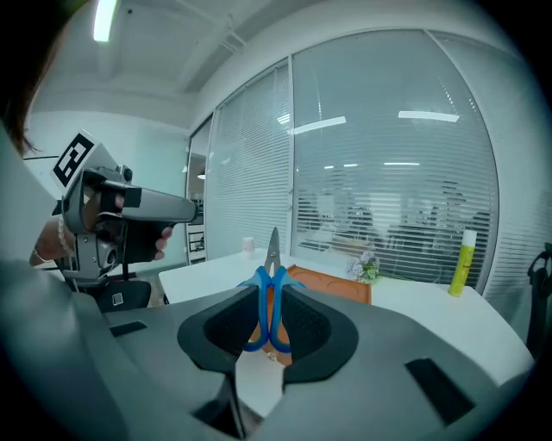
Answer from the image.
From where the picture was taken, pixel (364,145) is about 47.1cm away.
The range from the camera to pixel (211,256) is 126.7cm.
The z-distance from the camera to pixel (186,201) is 11.9cm.
